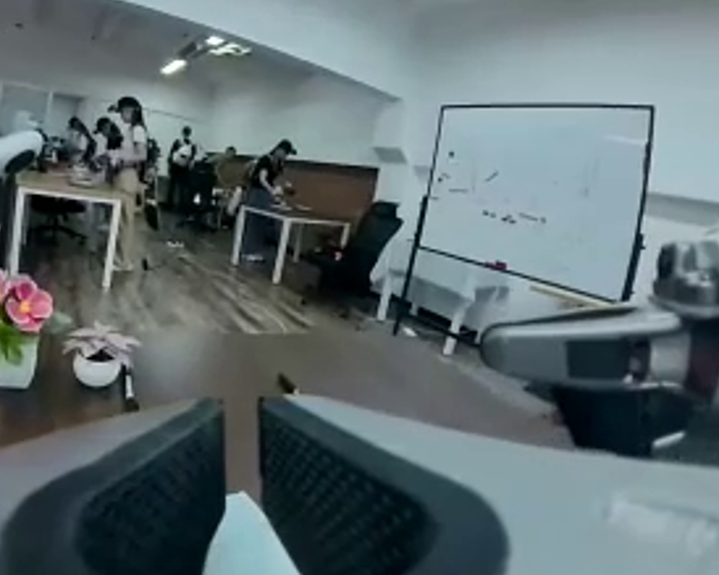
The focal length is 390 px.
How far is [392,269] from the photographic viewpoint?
345.7 centimetres

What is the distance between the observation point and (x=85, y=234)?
3.42 m

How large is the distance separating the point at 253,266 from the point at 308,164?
153.5cm

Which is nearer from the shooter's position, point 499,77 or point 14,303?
point 14,303

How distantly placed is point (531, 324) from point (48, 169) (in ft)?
13.39

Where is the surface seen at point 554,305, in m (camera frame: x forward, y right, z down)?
(3.040, 1.452, 0.167)

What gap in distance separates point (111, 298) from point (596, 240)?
285.7cm

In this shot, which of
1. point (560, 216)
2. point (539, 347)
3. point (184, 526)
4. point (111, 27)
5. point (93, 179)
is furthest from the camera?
point (111, 27)

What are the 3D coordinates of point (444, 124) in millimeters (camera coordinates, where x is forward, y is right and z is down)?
(2303, 544, -941)

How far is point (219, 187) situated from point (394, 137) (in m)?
2.48

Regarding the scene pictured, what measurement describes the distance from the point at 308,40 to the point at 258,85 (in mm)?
2313

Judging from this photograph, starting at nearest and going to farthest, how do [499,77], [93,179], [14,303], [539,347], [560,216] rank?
[539,347] < [14,303] < [560,216] < [93,179] < [499,77]

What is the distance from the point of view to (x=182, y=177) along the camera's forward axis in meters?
4.64

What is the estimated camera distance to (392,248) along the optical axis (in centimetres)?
353.1

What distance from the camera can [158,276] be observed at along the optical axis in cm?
314.9

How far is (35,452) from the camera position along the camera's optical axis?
2.47 inches

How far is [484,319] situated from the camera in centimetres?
343.1

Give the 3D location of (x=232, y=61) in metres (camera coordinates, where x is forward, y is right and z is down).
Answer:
(4.605, -1.603, -3.062)

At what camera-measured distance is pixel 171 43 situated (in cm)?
407.5

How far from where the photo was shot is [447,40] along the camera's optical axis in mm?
3365

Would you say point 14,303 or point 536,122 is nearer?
point 14,303

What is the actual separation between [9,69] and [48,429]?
17.691 feet

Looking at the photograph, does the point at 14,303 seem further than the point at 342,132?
No
